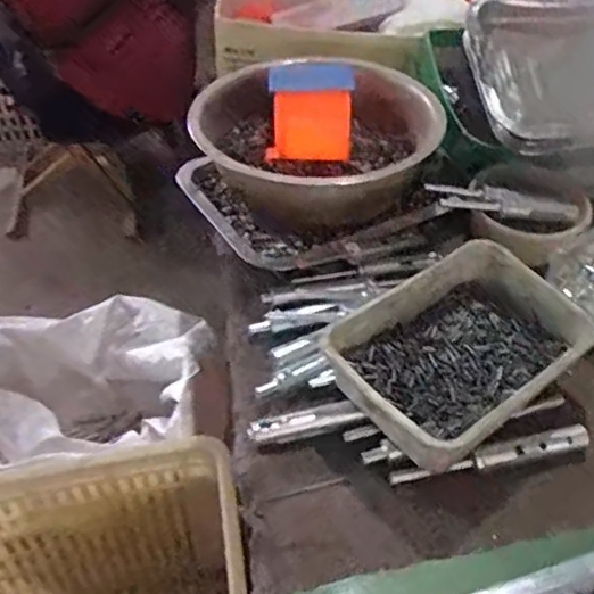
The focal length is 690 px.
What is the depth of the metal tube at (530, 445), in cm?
47.3
